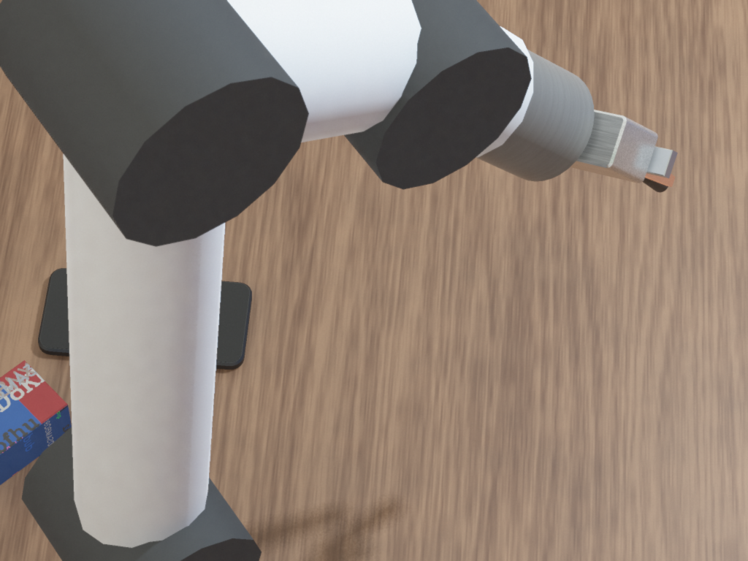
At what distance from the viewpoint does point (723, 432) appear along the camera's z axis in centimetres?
153.3

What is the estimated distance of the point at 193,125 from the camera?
904mm

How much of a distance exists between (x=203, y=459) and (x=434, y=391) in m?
0.387

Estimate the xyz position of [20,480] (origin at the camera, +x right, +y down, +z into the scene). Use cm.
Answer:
(-23.7, 13.4, 149.6)

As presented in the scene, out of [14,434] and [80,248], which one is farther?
[14,434]

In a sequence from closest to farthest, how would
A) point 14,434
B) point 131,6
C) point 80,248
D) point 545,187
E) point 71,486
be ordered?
point 131,6
point 80,248
point 71,486
point 14,434
point 545,187

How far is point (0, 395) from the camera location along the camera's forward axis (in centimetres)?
148.8

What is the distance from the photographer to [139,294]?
3.351 ft

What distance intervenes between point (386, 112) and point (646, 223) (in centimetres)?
57.0

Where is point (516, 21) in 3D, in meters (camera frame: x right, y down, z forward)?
(0.110, -0.200, 1.728)

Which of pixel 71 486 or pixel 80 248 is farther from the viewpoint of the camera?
pixel 71 486

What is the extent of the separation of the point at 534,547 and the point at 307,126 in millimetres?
534

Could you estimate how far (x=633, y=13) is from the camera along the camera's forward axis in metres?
1.736

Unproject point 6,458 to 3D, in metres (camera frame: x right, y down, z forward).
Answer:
(-0.243, 0.118, 1.474)

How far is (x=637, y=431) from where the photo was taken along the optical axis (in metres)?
1.531

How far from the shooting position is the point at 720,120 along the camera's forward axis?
5.515 feet

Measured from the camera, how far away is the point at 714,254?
1.614m

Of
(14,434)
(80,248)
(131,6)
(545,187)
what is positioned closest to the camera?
(131,6)

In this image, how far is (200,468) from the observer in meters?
1.184

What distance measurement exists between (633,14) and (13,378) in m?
0.573

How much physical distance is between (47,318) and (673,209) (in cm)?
46.1

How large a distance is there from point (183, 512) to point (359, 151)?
223 mm
